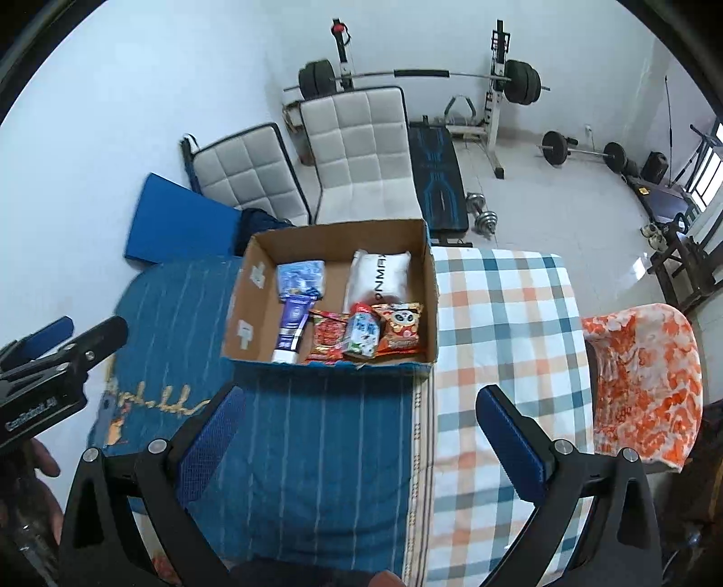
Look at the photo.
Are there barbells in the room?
Yes, there are.
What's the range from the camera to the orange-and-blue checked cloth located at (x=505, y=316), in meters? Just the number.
0.486
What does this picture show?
It shows an open cardboard box of packaged items on a cloth-covered surface, with gripper jaws in front and weightlifting equipment in the background.
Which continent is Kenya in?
Kenya is in Africa.
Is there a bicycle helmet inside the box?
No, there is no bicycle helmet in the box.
